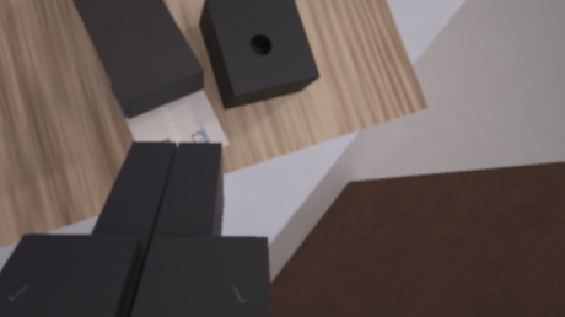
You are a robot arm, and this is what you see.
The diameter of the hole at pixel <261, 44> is 16 millimeters.
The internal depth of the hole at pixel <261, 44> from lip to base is 20 millimeters.
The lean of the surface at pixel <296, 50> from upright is 90°.
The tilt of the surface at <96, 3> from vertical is 75°.
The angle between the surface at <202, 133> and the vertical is 90°.
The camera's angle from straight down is 21°.
